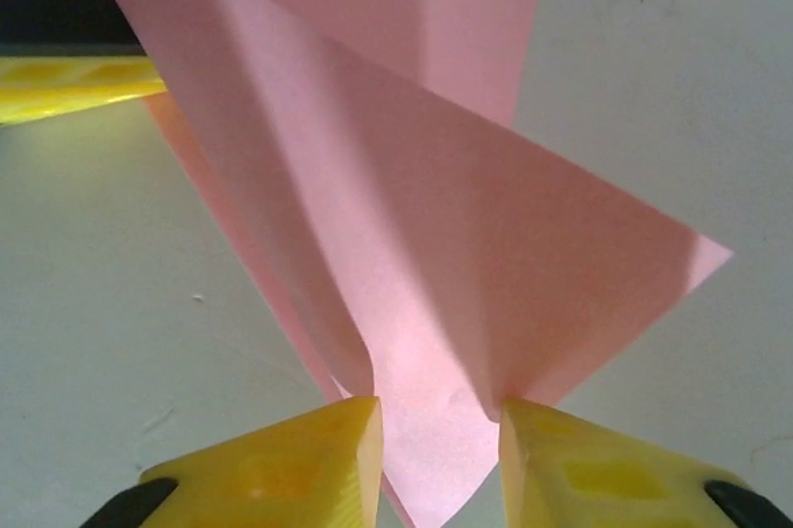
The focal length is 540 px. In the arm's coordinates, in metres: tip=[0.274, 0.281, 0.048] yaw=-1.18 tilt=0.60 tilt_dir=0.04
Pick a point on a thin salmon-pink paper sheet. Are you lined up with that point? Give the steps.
Thin salmon-pink paper sheet: pixel (446, 269)
Where the gripper would land if lowered vertically: (421, 399)
Gap right in the image ~ 0.003 m
Gap up in the image ~ 0.027 m
Image right, in the arm's axes = (cos(yaw), sin(yaw)) = (cos(-1.18), sin(-1.18)) = (0.381, -0.925)
Image up, in the arm's axes = (-sin(yaw), cos(yaw)) = (0.925, 0.381)
Move = gap right * image right + gap up * image up = 0.003 * (0.381, -0.925) + 0.027 * (0.925, 0.381) = (0.026, 0.008) m
Goal = tip + move = (0.274, 0.281) + (0.026, 0.008) = (0.300, 0.289) m
Distance to move = sqrt(0.026**2 + 0.008**2) = 0.027 m
Lined up (within 0.02 m)? 0.027 >= 0.02, so no
